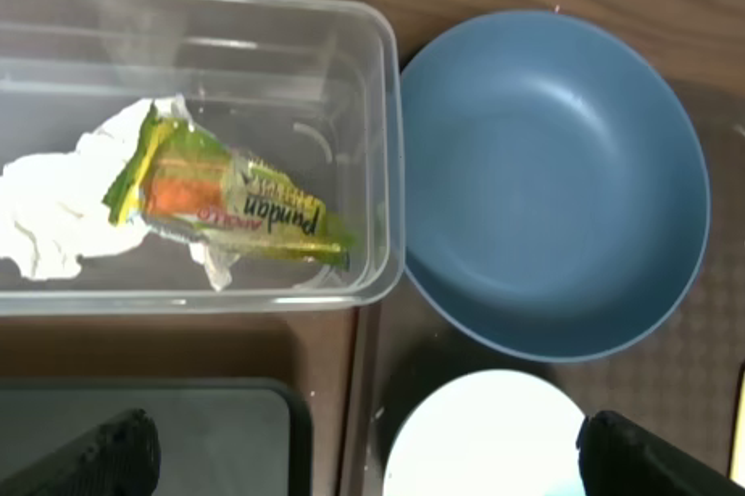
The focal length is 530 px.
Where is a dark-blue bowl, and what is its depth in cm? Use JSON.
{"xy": [555, 161], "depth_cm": 34.8}
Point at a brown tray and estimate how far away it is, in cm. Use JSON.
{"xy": [663, 382], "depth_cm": 33.7}
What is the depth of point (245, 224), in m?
0.269
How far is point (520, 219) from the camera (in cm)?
33.7
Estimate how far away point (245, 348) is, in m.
0.298
